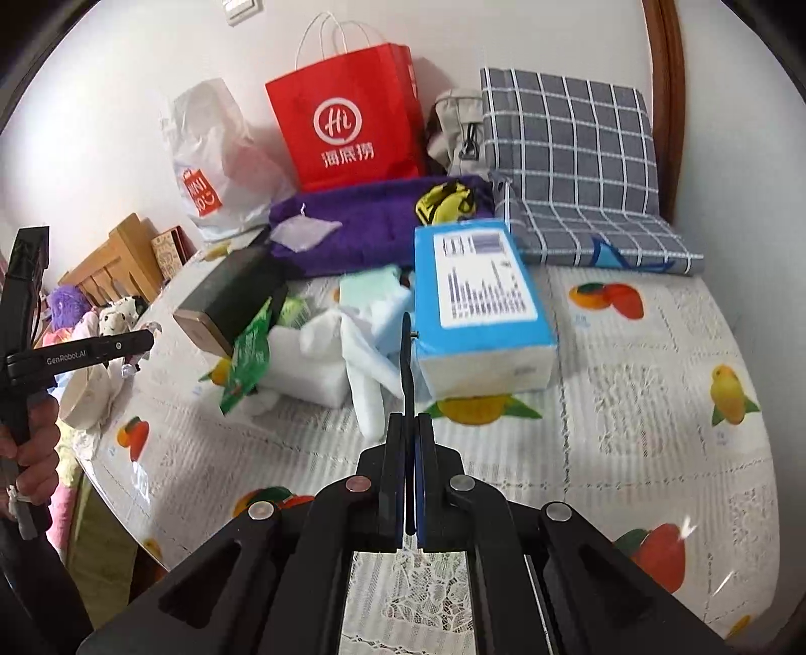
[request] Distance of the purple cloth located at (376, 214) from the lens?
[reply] 44.6 cm
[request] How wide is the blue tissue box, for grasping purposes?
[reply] 8.6 cm
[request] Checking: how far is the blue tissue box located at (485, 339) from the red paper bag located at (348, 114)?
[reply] 44.1 cm
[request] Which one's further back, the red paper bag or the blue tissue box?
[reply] the red paper bag
